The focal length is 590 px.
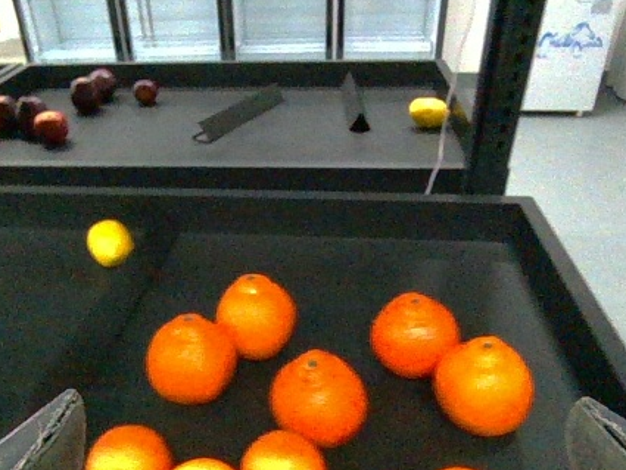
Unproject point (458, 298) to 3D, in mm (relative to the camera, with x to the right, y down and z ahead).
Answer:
(198, 87, 808)

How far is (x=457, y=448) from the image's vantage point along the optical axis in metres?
0.568

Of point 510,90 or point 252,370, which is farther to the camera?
point 510,90

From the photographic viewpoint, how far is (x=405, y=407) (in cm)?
62.1

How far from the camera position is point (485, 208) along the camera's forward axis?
92.6 centimetres

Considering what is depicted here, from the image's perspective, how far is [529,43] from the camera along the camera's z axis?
0.891 meters

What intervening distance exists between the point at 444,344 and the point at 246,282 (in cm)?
23.4

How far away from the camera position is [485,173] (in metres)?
1.004

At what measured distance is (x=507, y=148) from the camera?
98.6 centimetres

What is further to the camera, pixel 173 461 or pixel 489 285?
pixel 489 285

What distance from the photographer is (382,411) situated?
61.5 centimetres

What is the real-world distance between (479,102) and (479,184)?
0.449ft

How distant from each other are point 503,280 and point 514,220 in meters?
0.128

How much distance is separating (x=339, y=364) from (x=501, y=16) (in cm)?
57.5

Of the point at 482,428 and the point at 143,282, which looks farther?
the point at 143,282

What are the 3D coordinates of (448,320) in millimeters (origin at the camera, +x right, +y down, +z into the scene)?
(149, 95, 650)

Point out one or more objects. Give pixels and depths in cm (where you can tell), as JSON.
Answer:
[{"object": "lemon", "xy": [109, 240], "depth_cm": 86.4}, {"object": "shelf", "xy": [248, 137]}]

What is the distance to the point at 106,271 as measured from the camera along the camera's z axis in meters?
0.865
